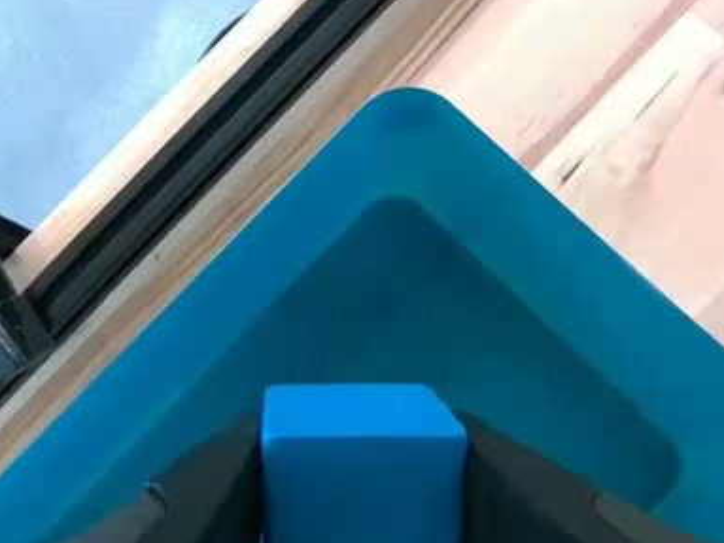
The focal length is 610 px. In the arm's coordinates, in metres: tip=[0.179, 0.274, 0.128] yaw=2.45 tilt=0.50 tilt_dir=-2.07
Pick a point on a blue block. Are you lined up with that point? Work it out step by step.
Blue block: at (362, 485)
Spot straight below the gripper: (361, 441)
Error right in the image: about -0.001 m
Error up in the image: about -0.006 m
Image right, in the arm's axes = (cos(yaw), sin(yaw)) = (cos(2.45), sin(2.45)) = (-0.770, 0.638)
Image up, in the arm's axes = (-sin(yaw), cos(yaw)) = (-0.638, -0.770)
Move = error right * image right + error up * image up = -0.001 * (-0.770, 0.638) + (-0.006) * (-0.638, -0.770) = (0.005, 0.004) m
New position = tip + move = (0.179, 0.274) + (0.005, 0.004) = (0.184, 0.278) m
Length of the move = sqrt(0.005^2 + 0.004^2) = 0.006 m
Lined up (within 0.02 m)? 0.006 < 0.02, so yes
